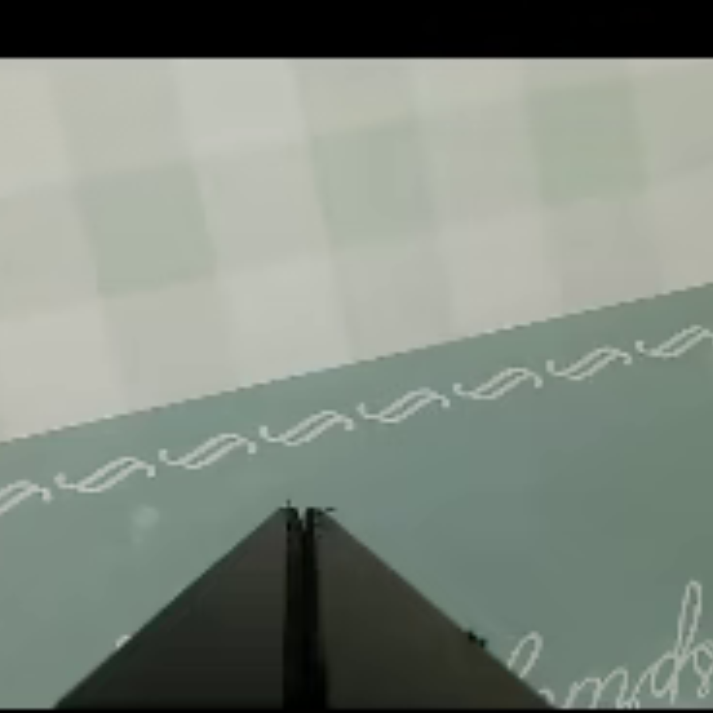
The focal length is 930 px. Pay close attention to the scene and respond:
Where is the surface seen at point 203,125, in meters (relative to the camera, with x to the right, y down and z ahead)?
(-0.052, -0.079, 0.319)

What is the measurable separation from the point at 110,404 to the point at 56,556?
5.5 cm

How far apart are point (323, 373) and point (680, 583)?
15.9 cm

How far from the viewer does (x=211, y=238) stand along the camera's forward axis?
12.62 inches

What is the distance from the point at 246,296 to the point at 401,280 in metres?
0.056

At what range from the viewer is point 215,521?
12.66 inches

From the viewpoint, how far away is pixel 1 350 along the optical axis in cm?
30.7

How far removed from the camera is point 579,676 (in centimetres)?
34.9

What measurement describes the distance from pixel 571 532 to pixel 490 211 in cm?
12.3

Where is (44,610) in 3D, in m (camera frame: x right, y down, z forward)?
(-0.106, 0.086, 0.309)

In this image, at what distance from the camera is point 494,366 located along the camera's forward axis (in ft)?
1.121

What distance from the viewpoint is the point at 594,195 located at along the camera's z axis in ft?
1.142

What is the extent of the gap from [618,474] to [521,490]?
0.126ft

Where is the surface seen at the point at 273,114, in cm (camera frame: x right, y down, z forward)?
(-2.9, -8.4, 32.4)

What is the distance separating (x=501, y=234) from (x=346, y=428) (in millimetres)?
90

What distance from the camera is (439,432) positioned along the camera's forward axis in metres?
0.338

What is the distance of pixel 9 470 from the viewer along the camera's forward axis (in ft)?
1.008

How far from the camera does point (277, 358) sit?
32.6 centimetres
